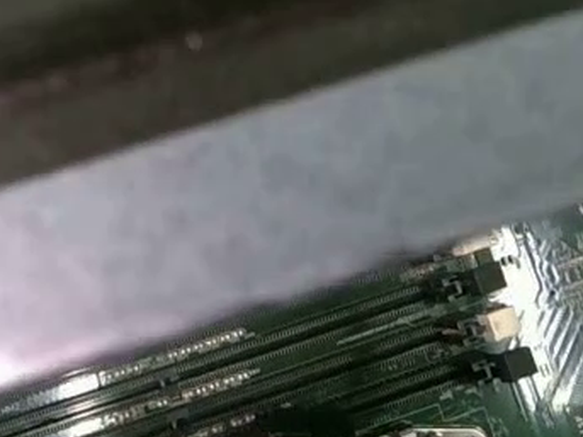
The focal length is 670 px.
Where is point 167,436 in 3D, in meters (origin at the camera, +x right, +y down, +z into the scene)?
(-0.031, 0.053, 0.167)

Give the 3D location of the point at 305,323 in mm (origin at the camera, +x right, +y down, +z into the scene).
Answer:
(3, 26, 171)

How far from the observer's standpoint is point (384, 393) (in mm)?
172

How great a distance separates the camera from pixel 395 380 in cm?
17.2

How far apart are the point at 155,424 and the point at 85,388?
0.019 metres

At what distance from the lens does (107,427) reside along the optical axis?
16.7 cm

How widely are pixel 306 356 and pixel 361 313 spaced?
0.017 m

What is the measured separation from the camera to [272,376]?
0.558 feet

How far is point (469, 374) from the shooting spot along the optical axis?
17.3 centimetres

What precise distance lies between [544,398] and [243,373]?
0.077 meters

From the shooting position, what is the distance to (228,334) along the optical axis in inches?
6.66

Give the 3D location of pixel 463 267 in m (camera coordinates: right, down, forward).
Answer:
(0.041, 0.012, 0.164)

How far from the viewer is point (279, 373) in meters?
0.170

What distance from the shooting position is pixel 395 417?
171mm

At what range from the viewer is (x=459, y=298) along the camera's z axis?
0.548ft

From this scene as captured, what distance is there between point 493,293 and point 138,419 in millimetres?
91
